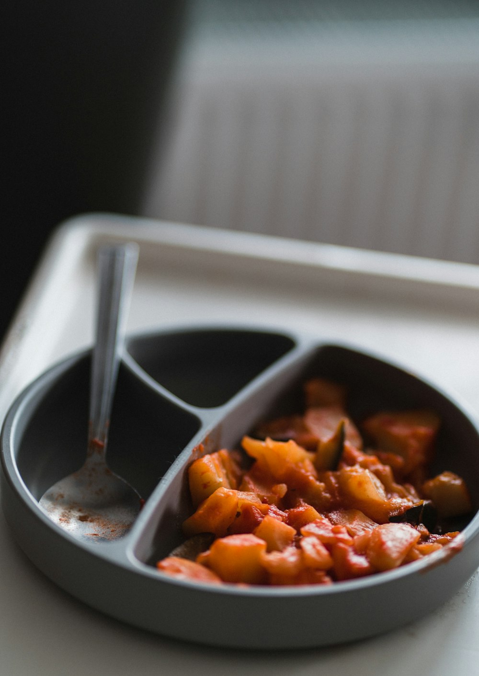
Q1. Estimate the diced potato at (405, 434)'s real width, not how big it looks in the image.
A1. approximately 0.024 m

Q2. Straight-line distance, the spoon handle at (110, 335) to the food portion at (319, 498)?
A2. approximately 0.105 m

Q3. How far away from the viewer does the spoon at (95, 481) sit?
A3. approximately 0.409 m

